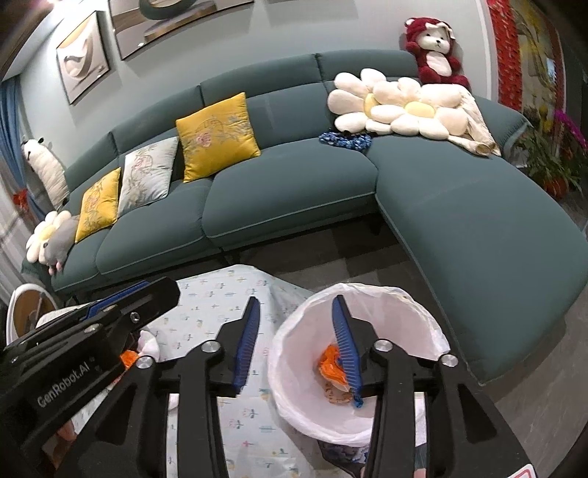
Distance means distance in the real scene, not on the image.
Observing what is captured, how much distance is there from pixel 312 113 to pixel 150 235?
1.019 m

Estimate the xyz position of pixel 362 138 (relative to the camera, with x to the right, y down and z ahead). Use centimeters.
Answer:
(30.6, -50.1, 93.7)

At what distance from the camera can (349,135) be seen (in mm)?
1010

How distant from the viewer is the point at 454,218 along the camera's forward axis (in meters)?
0.499

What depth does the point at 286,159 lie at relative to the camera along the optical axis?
918mm

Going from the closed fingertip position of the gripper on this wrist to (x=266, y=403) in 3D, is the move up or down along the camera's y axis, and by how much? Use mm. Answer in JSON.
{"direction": "down", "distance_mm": 193}

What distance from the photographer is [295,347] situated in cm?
34.4

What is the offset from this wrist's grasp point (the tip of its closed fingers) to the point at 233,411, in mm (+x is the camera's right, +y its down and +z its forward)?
(-95, 214, 143)

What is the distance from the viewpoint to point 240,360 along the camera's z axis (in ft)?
0.260

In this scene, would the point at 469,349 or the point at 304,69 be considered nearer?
the point at 469,349

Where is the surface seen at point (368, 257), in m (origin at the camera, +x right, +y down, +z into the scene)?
(0.329, 0.048, 0.994)

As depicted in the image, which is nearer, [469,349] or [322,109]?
[469,349]

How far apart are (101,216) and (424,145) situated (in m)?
1.739

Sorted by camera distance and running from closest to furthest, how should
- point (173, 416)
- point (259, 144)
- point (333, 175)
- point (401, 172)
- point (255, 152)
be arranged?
point (173, 416) → point (401, 172) → point (333, 175) → point (255, 152) → point (259, 144)

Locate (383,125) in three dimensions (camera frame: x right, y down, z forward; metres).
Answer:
(0.439, -0.608, 0.960)

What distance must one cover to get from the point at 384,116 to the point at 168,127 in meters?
1.239

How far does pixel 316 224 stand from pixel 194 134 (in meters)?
0.792

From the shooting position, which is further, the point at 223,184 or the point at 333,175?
the point at 223,184

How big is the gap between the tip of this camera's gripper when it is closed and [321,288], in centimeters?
82.6

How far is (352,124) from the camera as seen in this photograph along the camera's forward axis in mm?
1027

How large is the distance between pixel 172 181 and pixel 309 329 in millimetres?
1159

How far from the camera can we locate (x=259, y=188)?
2.710ft

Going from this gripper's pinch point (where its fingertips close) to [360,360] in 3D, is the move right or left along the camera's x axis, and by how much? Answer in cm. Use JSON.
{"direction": "right", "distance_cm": 2.3}

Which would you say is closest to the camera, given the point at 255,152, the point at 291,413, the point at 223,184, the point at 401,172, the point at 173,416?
the point at 291,413

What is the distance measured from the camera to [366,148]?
2.960 feet

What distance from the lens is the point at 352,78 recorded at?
98.8 centimetres

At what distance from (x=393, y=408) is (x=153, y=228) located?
1032 mm
